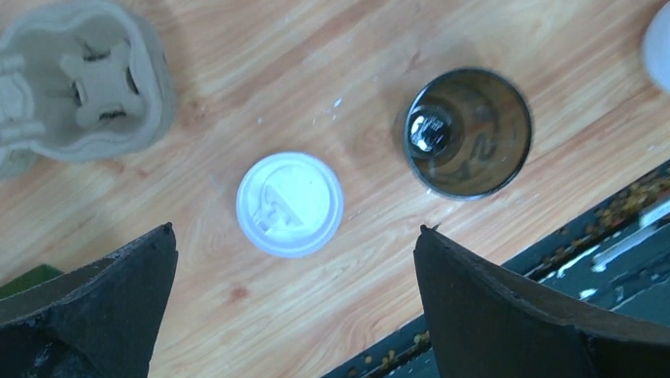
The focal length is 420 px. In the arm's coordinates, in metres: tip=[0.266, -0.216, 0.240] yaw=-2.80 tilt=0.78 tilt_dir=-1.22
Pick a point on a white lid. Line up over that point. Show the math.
White lid: pixel (290, 193)
Going straight down, the gripper lands at: (298, 176)
Gap right in the picture: about -0.007 m
Gap up in the picture: about -0.014 m
Picture right, in the arm's axes = (cos(yaw), sin(yaw)) = (cos(-2.80), sin(-2.80)) = (-0.942, -0.335)
Picture up, in the arm's axes = (-sin(yaw), cos(yaw)) = (0.335, -0.942)
Move = gap right * picture right + gap up * picture up = -0.007 * (-0.942, -0.335) + (-0.014) * (0.335, -0.942) = (0.002, 0.016) m
Goal = tip + move = (0.266, -0.216) + (0.002, 0.016) = (0.268, -0.200) m
Distance to move = sqrt(0.002^2 + 0.016^2) = 0.016 m
Lined up to begin with (within 0.02 m)? 0.016 < 0.02, so yes
